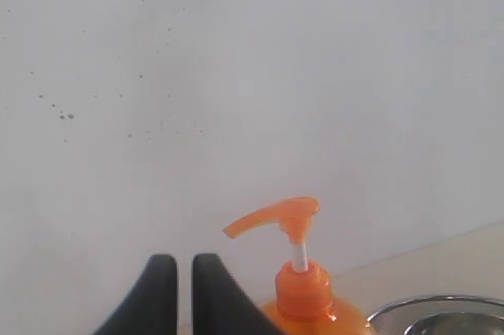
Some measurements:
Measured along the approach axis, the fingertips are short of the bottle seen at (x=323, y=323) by 7 inches.
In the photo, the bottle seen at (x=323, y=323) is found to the right of the gripper.
